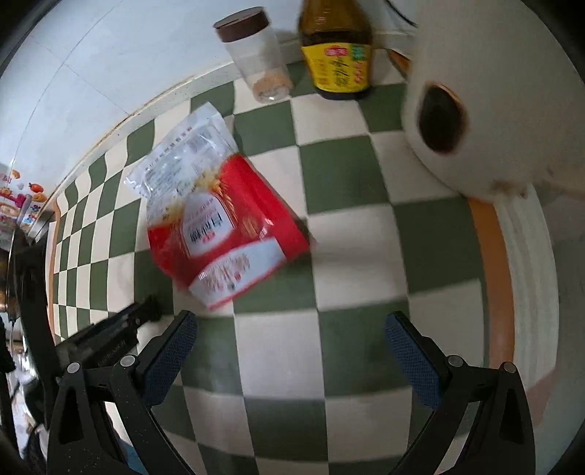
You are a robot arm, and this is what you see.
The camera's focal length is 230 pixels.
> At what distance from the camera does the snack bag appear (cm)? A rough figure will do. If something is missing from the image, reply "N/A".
19 centimeters
